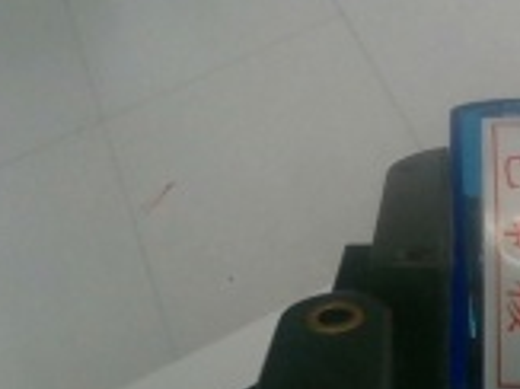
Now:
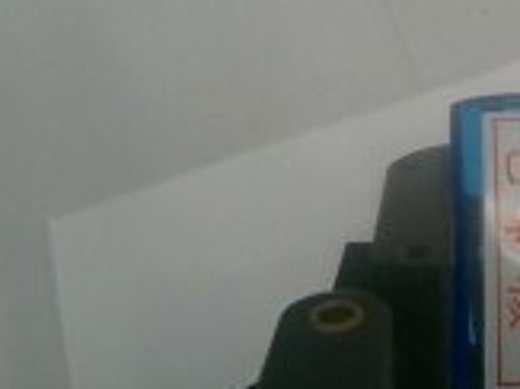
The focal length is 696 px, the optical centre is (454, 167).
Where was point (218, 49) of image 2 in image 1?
[16, 336]
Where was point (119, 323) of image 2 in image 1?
out of view
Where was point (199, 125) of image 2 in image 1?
out of view
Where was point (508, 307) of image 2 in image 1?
moved
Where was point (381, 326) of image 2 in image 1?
on the gripper
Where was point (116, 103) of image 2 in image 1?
out of view
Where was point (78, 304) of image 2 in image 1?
out of view
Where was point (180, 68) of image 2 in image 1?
out of view
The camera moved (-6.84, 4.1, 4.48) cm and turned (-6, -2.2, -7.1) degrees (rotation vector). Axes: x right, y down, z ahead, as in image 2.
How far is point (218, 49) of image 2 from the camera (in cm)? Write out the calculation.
In image 1: (16, 336)
Lens distortion: small
With the camera's turn undone = (16, 336) rotated by (6, 2.2, 7.1) degrees = (46, 206)
Parallax in x = 46 − 218 = -172 px
Pixels from centre = 46 − 454 = -408 px
Depth = (focal length × move right − pixels from centre × move ahead) / parallax = (696 × (-6.84) − (-408) × 4.48) / (-172) = (-4760.64 − (-1827.84)) / (-172) = -2932.8 / (-172) = 17.1 cm
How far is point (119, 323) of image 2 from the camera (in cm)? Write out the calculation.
In image 1: out of view, so can't triangulate
Depth ≈ 14.2 cm
